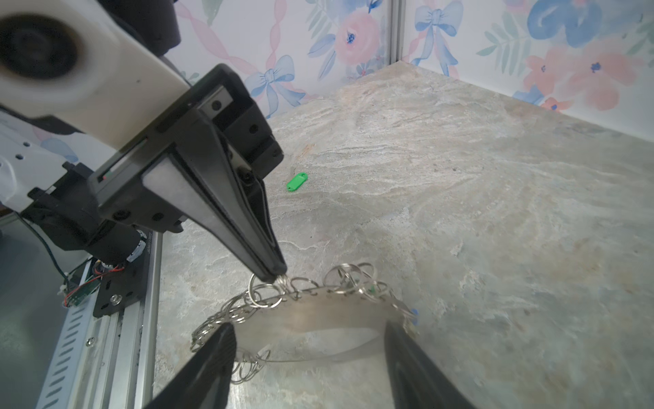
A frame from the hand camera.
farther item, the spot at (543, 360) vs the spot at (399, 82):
spot at (399, 82)
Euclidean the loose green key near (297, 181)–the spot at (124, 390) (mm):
340
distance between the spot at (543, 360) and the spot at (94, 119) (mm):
359
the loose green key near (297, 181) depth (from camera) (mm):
420
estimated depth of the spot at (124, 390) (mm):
259
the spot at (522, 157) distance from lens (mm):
347
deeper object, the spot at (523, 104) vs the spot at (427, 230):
spot at (523, 104)
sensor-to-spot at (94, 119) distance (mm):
110
